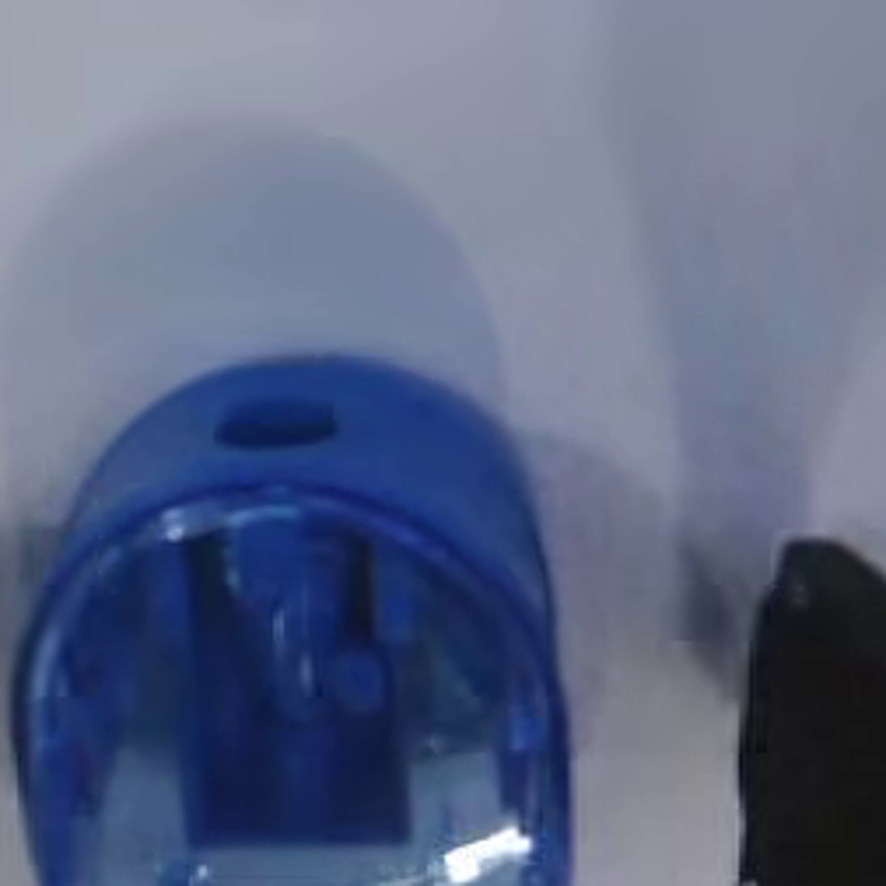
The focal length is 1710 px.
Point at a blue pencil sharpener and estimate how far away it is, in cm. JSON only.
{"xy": [288, 698], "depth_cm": 11.1}
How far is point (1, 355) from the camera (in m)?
0.122
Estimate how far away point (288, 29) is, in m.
0.112
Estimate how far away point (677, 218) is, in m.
0.115
